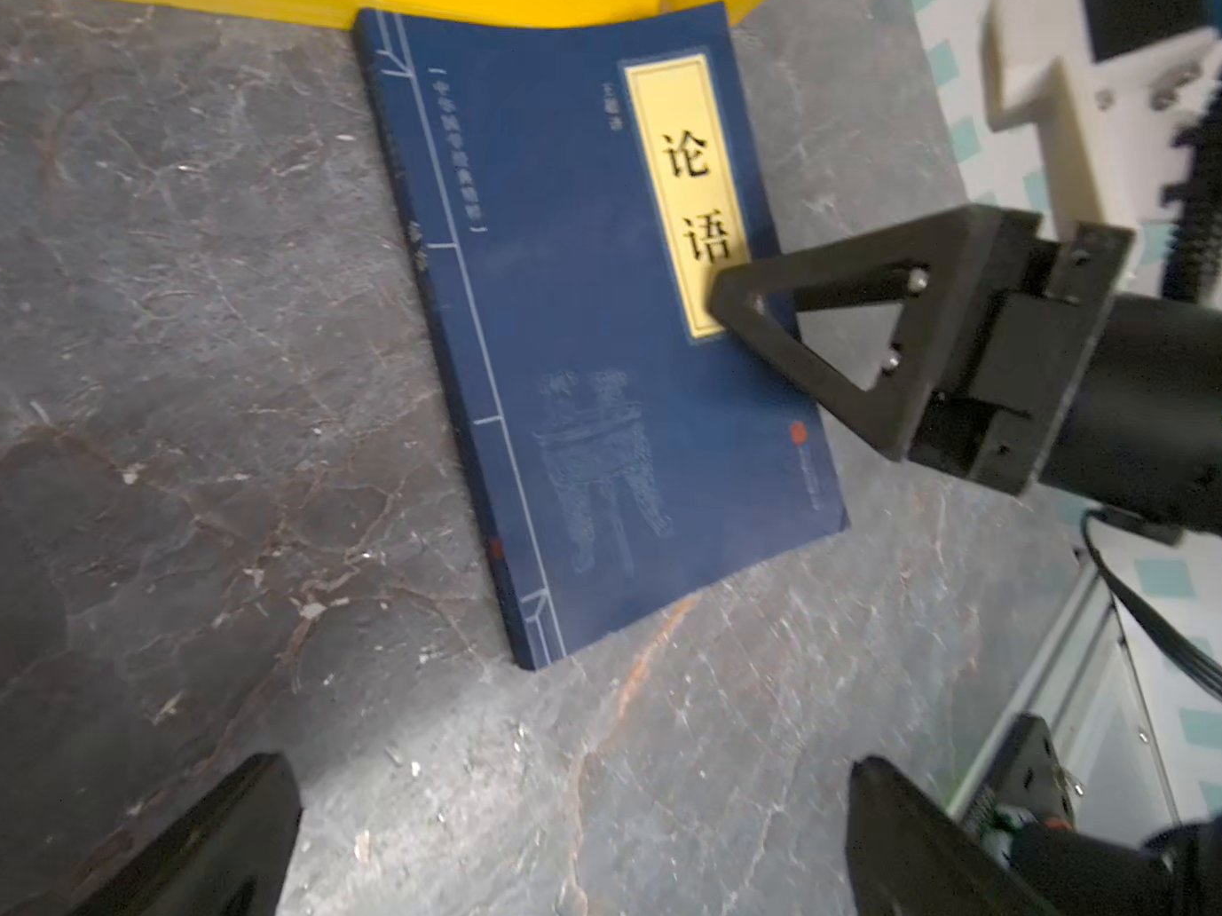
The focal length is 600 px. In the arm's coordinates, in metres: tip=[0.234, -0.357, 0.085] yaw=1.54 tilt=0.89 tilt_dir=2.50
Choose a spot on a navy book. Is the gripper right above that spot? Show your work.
Navy book: pixel (606, 327)
Going straight down, the gripper lands at: (390, 722)
Offset right in the picture ≈ 0.059 m
Offset up in the picture ≈ 0.111 m
Picture right, in the arm's axes = (cos(yaw), sin(yaw)) = (cos(1.54), sin(1.54)) = (0.031, 1.000)
Picture up, in the arm's axes = (-sin(yaw), cos(yaw)) = (-1.000, 0.031)
Move = offset right * picture right + offset up * picture up = 0.059 * (0.031, 1.000) + 0.111 * (-1.000, 0.031) = (-0.109, 0.062) m
Goal = tip + move = (0.234, -0.357) + (-0.109, 0.062) = (0.125, -0.295) m
Distance to move = sqrt((-0.109)^2 + 0.062^2) = 0.125 m
Lined up (within 0.02 m)? 0.125 >= 0.02, so no
